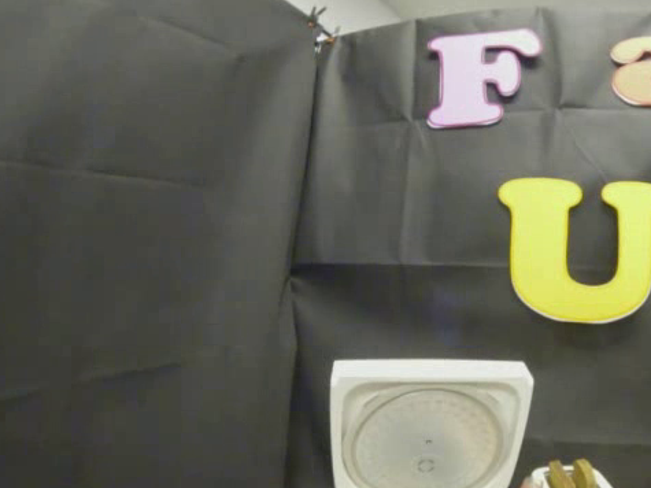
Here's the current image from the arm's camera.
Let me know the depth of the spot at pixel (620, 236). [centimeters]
73.2cm.
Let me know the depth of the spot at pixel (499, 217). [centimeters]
89.7cm.
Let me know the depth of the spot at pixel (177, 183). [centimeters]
89.2cm.
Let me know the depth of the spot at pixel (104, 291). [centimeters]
73.2cm.
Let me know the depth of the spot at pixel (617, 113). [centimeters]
79.0cm.
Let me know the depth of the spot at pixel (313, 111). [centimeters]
130.1cm.
